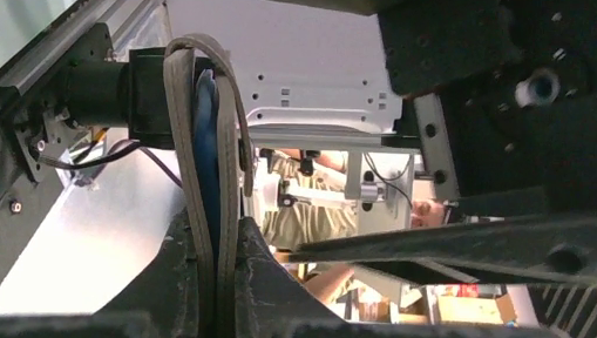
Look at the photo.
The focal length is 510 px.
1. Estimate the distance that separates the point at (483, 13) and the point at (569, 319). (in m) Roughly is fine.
Somewhere around 4.62 meters.
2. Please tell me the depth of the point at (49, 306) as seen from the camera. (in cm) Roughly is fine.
The camera is 45 centimeters from the point at (49, 306).
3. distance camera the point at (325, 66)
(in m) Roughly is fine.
0.77 meters or so.
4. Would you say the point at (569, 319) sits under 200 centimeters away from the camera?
No
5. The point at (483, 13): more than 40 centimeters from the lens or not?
No
